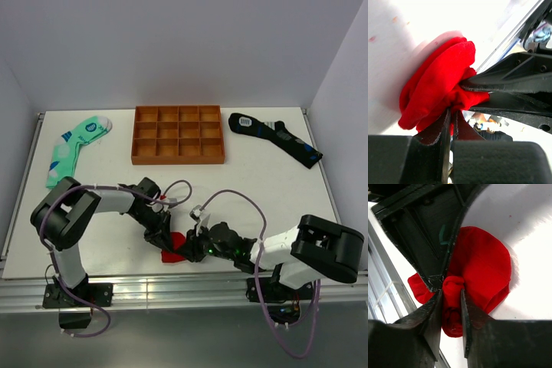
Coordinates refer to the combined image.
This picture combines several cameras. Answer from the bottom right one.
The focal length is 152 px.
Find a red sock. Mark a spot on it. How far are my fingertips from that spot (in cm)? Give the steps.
Where the fingertips would meet: pixel (452, 294), depth ≈ 14.9 cm
Red sock: pixel (485, 266), depth ≈ 14.5 cm
Forward = object depth - fingertip depth = 14.5 - 14.9 = -0.4 cm
Right of the fingertips ≈ 3.2 cm
Down from the fingertips ≈ -2.7 cm
Distance = √(forward² + right² + down²) = √((-0.4)² + 3.2² + (-2.7)²) = 4.2 cm
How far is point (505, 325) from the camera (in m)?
0.034
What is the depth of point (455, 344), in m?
0.165
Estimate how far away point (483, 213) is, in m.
0.171
